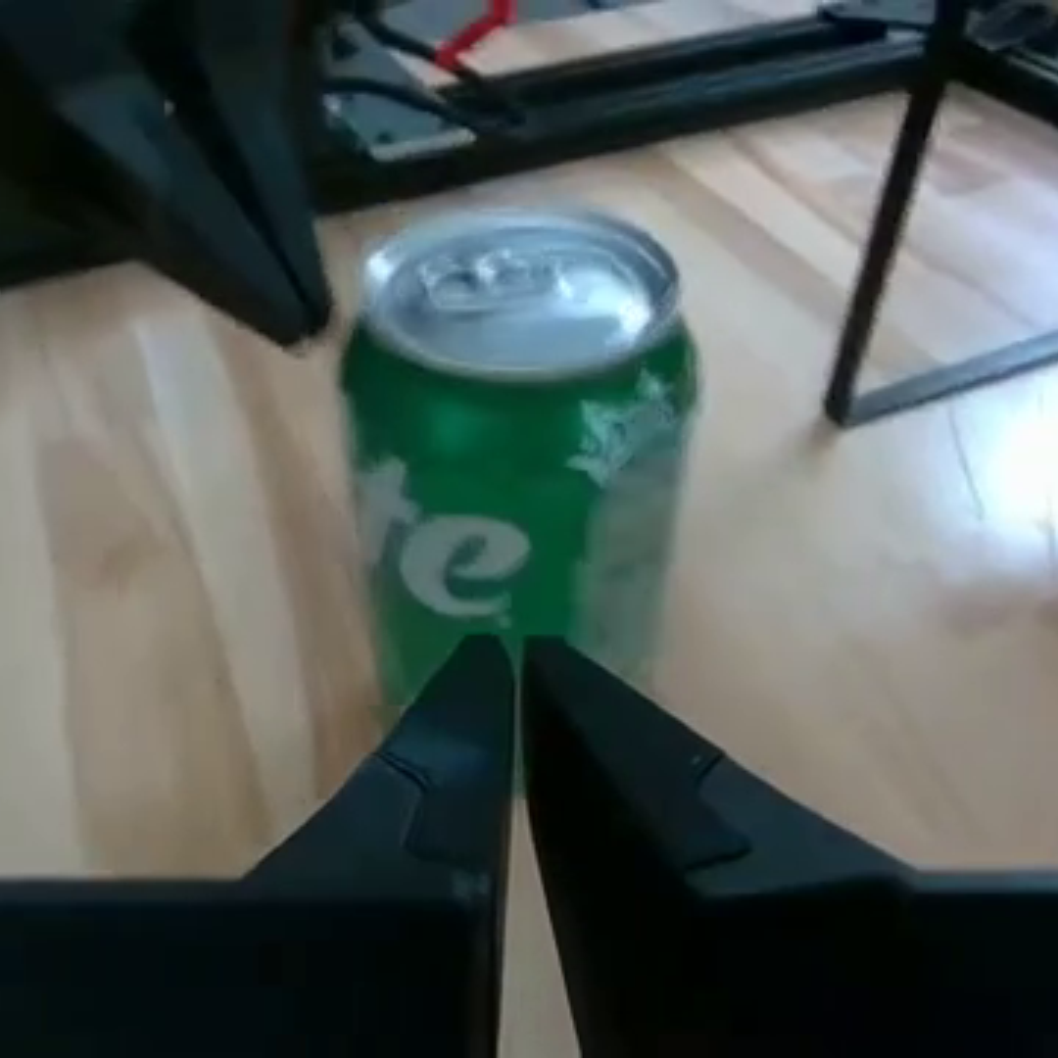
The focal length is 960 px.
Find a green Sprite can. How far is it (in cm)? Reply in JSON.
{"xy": [521, 351], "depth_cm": 14.8}
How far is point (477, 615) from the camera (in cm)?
17.3
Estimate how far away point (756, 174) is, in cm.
44.4
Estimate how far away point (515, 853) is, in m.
0.217
